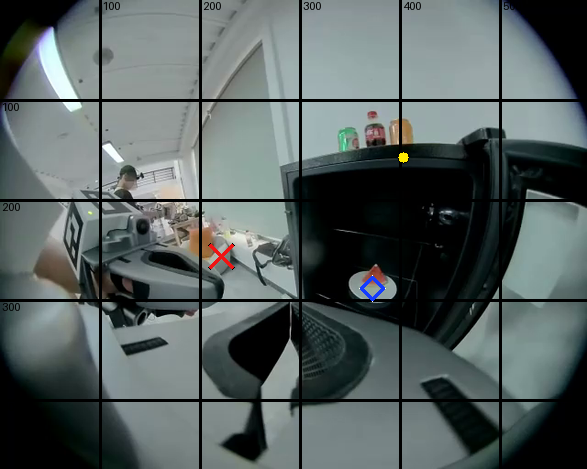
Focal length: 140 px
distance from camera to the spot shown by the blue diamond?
About 41.5 cm from the camera.
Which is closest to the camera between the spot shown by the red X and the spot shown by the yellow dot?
It's the spot shown by the yellow dot.
